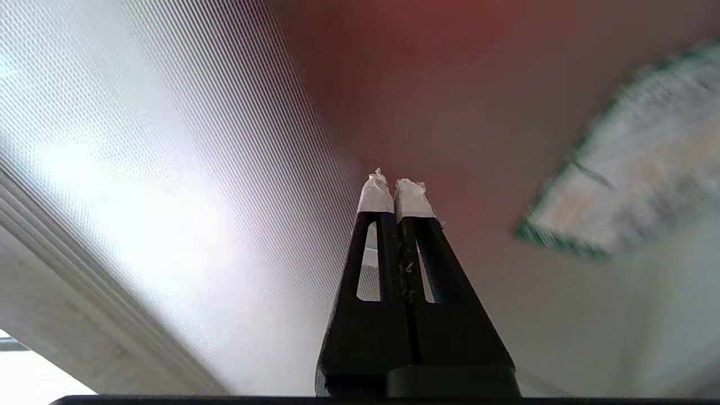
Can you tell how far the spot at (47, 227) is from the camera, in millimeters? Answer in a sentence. The camera sees the spot at (47, 227) at a depth of 829 millimetres.
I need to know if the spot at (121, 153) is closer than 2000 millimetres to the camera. Yep
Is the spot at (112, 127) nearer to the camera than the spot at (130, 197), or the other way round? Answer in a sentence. In the depth comparison of the spot at (130, 197) and the spot at (112, 127), the closer one is the spot at (112, 127).
